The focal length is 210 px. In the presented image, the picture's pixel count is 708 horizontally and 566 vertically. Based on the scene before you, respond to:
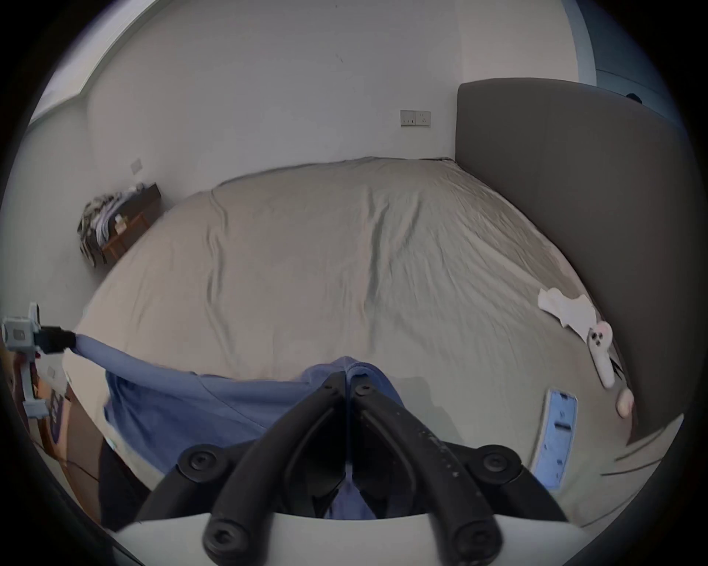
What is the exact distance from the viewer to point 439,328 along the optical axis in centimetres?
31.6

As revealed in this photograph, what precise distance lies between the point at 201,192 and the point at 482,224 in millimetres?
1716

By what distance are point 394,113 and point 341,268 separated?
107.7cm

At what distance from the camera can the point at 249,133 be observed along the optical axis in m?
0.973

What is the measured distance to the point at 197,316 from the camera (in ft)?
1.219

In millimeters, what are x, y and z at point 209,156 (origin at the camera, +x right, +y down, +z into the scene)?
(-1003, -880, 1041)

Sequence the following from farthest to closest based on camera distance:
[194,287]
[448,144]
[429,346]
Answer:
[448,144]
[194,287]
[429,346]

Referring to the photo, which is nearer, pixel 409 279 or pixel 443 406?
pixel 443 406

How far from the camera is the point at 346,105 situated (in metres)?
0.892

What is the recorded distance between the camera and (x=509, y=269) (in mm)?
386

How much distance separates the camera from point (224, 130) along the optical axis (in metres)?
0.927

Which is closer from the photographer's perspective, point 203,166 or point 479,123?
point 479,123

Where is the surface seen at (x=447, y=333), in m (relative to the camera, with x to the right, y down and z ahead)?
(0.149, 0.080, 0.307)

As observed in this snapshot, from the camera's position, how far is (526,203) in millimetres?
520

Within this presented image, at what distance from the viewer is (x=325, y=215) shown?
0.612 m

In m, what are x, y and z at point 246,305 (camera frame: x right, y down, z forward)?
(-0.218, 0.043, 0.385)

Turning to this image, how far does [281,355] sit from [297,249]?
0.280 meters

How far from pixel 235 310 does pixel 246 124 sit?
4.079 ft

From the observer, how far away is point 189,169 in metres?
1.080

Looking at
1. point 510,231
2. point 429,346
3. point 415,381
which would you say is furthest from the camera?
point 510,231

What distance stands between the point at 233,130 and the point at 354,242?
1.236 m

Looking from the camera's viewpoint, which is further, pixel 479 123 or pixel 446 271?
pixel 479 123

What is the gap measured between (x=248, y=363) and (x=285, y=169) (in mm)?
1216
